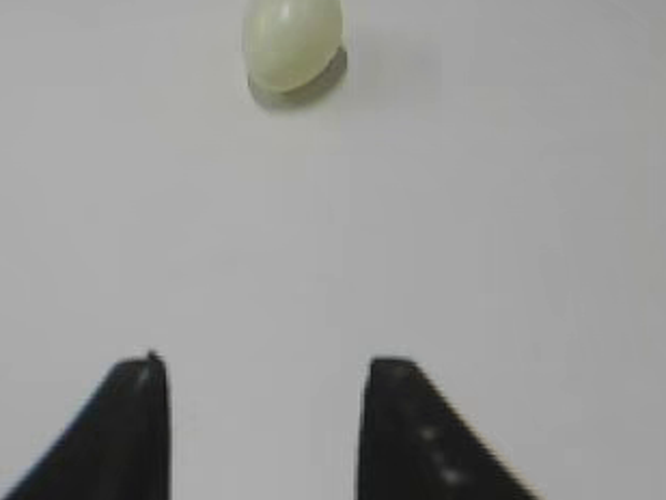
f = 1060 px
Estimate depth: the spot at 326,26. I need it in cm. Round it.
It's 45 cm away.
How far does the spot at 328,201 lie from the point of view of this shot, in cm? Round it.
I'd estimate 43 cm.
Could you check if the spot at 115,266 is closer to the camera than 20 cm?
no
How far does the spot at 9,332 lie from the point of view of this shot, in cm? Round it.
Maybe 39 cm.
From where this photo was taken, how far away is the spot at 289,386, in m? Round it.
The depth is 0.38 m.
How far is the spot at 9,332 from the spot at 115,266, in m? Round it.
Roughly 0.05 m in a straight line.
